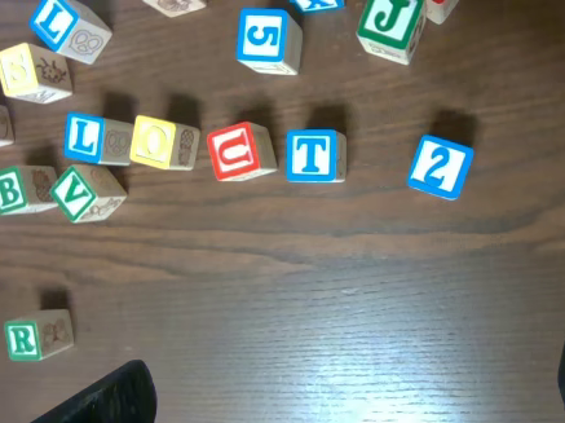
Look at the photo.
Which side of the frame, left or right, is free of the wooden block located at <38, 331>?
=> right
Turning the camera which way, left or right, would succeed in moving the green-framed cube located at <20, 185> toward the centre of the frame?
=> left
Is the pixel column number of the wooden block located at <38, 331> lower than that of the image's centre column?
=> yes
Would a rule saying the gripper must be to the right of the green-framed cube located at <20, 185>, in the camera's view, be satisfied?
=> yes
